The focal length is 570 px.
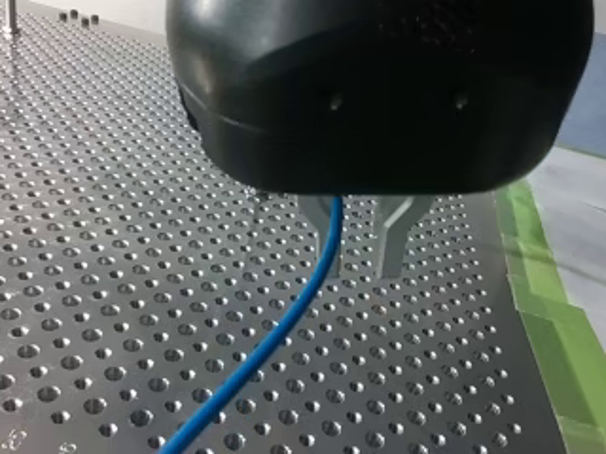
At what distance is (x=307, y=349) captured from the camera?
0.298 m

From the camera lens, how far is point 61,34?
70.3cm

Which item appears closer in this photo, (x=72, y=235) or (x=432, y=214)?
(x=72, y=235)

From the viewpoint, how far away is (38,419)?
9.02 inches

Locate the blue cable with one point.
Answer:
(285,320)

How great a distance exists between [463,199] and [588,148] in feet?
1.371

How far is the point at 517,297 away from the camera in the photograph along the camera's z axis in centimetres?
38.9

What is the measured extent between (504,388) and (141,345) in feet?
0.622

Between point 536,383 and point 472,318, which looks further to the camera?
point 472,318

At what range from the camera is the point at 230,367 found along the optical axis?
275 mm

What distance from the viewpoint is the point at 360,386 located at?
0.930 feet

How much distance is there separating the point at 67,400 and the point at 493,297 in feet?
0.876

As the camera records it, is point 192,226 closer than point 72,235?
No

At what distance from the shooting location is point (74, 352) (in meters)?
0.264

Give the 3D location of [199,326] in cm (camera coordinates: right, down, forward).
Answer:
(-5.3, 5.1, 29.6)

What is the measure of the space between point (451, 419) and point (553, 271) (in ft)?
0.684

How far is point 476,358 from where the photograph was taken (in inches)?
12.61

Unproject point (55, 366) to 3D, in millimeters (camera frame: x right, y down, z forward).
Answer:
(-109, 61, 254)
